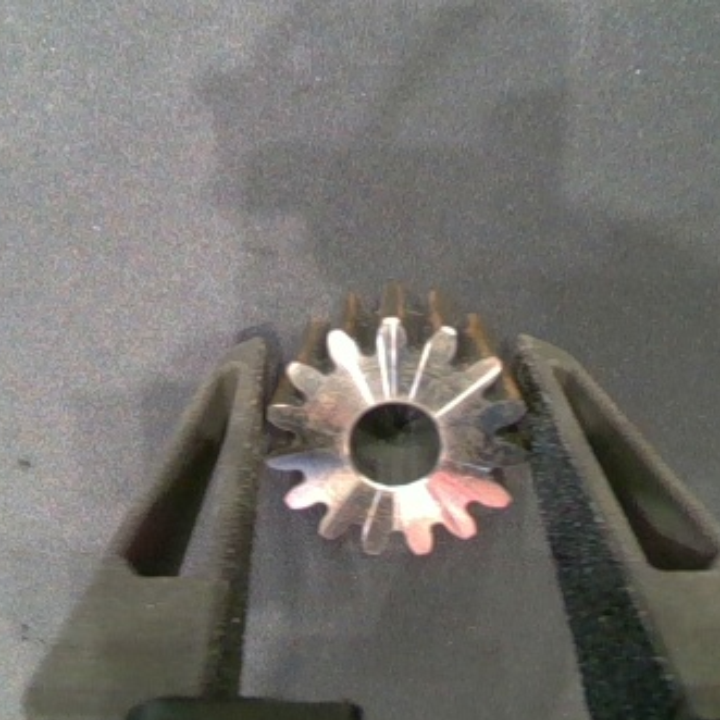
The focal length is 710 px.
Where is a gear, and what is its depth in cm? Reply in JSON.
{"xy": [396, 453], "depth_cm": 11.5}
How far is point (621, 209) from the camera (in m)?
0.122
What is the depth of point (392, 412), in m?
0.116
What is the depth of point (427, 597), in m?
0.158
